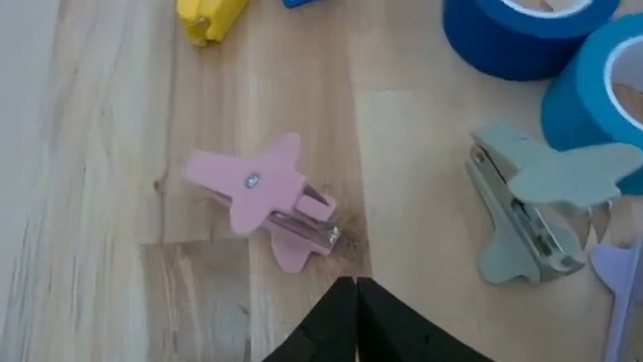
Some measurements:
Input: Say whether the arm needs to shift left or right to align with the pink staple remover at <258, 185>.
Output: left
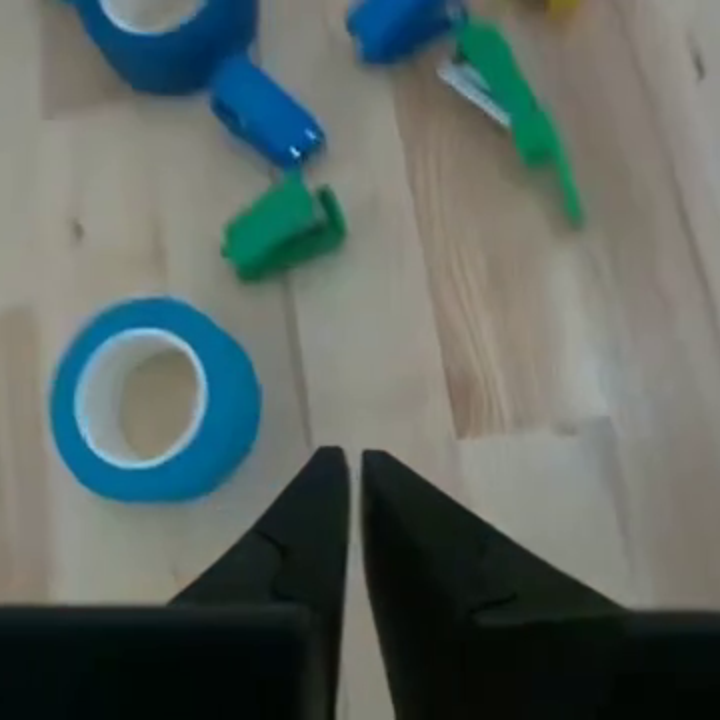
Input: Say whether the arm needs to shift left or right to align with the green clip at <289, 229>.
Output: left
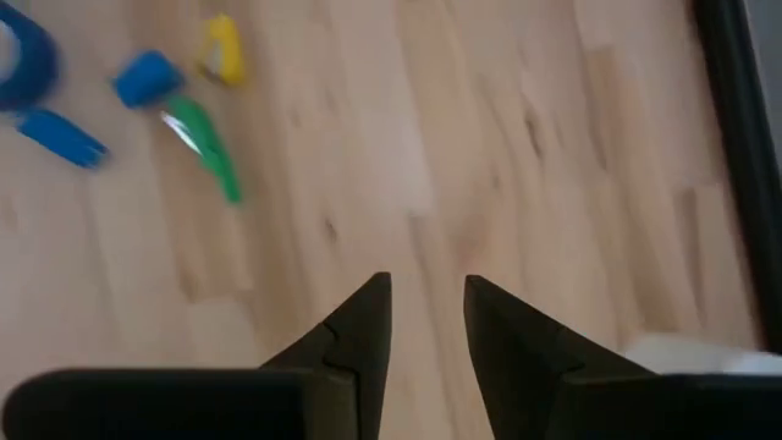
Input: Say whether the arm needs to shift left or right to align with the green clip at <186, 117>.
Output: left
